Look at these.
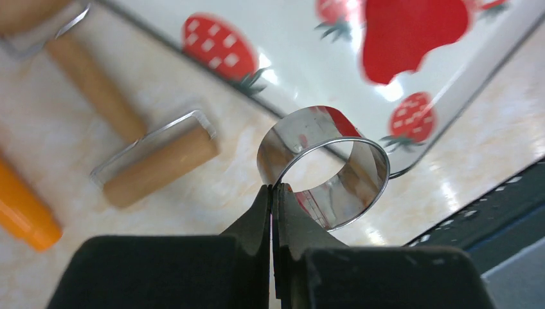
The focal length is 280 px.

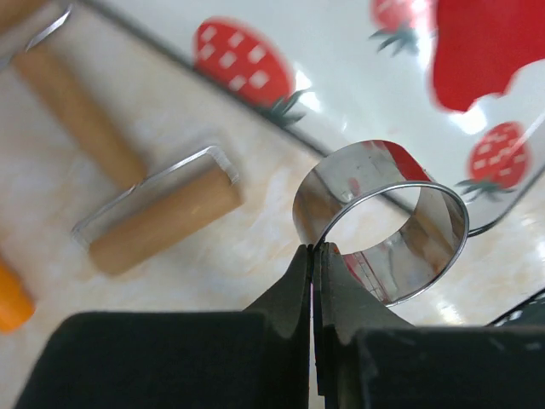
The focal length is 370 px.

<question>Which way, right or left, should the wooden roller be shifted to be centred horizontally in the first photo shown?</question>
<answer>right</answer>
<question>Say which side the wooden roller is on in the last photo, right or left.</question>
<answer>left</answer>
